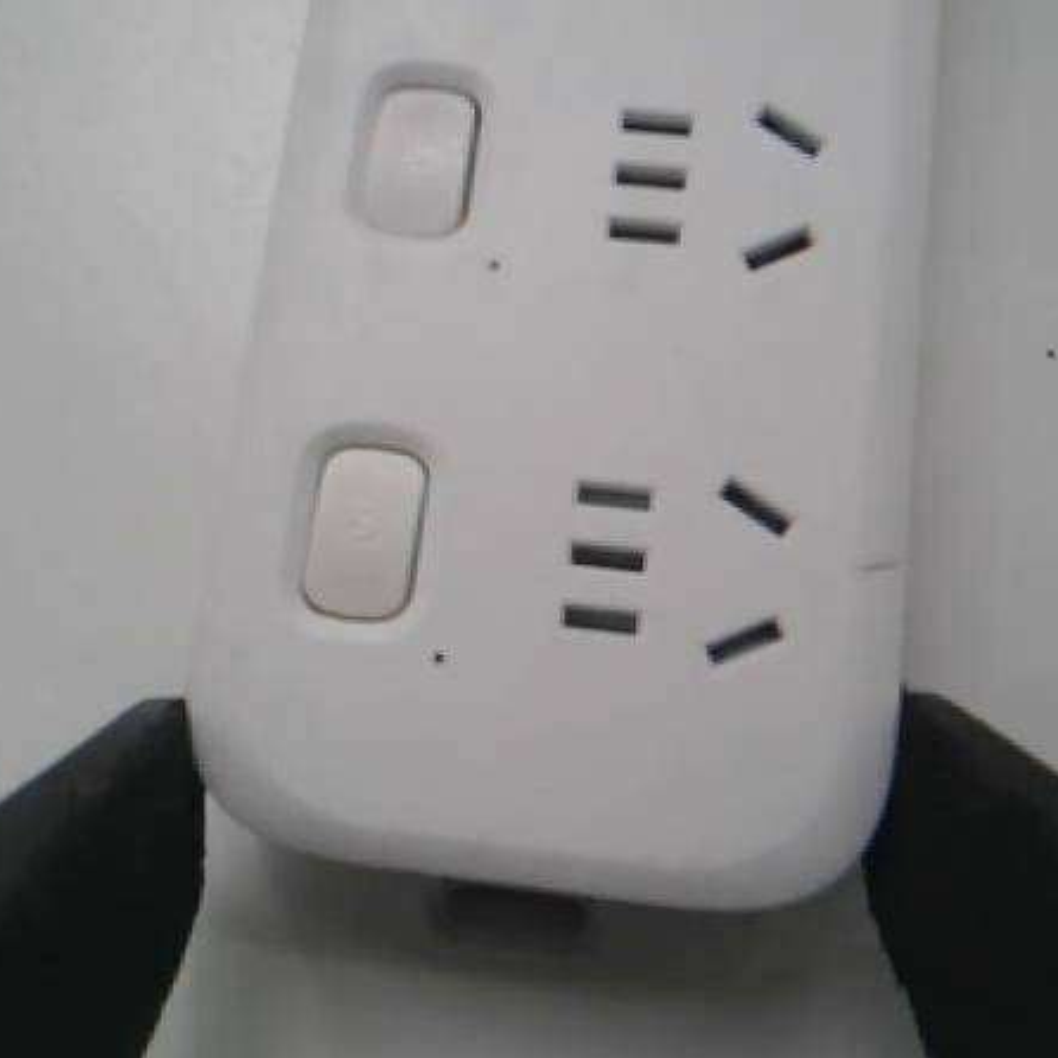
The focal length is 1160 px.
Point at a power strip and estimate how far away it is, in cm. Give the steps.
Pixel: (551, 617)
Edge pixels: (241, 421), (906, 459)
Span in the image = sqrt((906 - 241)^2 + (459 - 421)^2) = 666 px
Actual span: about 6.5 cm
Depth = focal length * actual span / span in the image = 1160 * 6.5 / 666 = 11.3 cm
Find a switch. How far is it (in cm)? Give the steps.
Pixel: (368, 520)
Edge pixels: (353, 617), (377, 450)
Span in the image = sqrt((377 - 353)^2 + (617 - 450)^2) = 169 px
Actual span: about 1.6 cm
Depth = focal length * actual span / span in the image = 1160 * 1.6 / 169 = 11.0 cm
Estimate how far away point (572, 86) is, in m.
0.12
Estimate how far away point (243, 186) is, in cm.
16.3
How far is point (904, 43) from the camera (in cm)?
12.4
